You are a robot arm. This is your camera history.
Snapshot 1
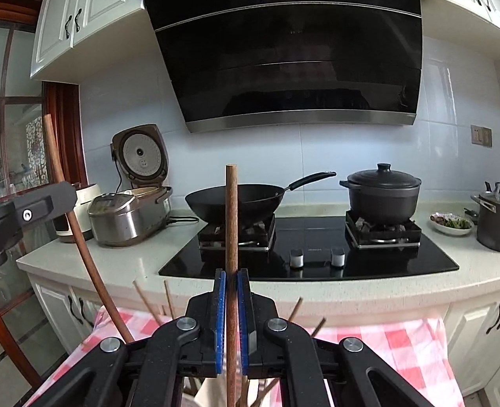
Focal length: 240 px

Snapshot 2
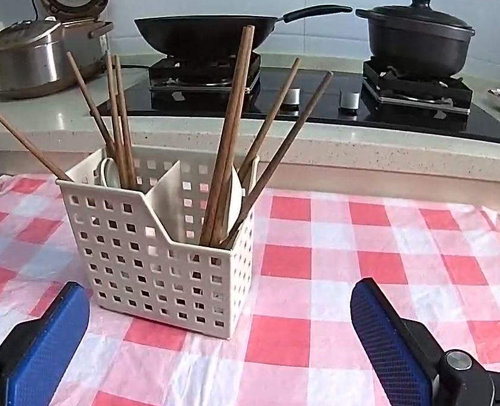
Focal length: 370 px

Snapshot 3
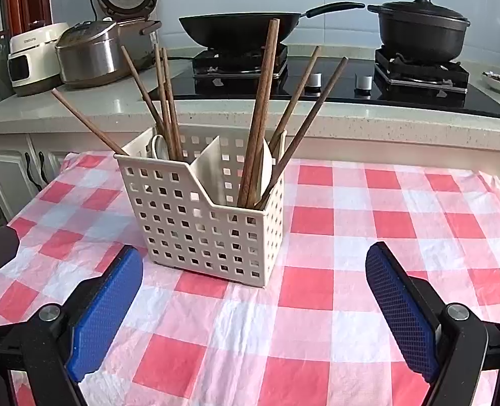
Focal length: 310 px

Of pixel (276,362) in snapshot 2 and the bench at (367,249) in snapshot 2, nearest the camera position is pixel (276,362) in snapshot 2.
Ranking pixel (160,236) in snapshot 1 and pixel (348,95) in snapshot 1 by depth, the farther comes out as pixel (160,236) in snapshot 1.
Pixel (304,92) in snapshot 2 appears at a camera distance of 69.2 centimeters.
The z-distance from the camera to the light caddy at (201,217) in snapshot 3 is 28.6 centimeters.
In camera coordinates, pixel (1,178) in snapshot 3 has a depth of 80.4 centimeters.
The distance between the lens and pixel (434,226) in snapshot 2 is 47.6 centimeters.
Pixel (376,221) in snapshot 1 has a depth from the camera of 62.0 centimeters.
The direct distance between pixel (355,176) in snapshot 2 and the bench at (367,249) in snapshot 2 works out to 13.5 centimeters.
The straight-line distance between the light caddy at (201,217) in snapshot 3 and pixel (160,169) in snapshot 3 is 5.8 centimeters.
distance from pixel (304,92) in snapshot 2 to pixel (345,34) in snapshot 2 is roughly 41.2 centimeters
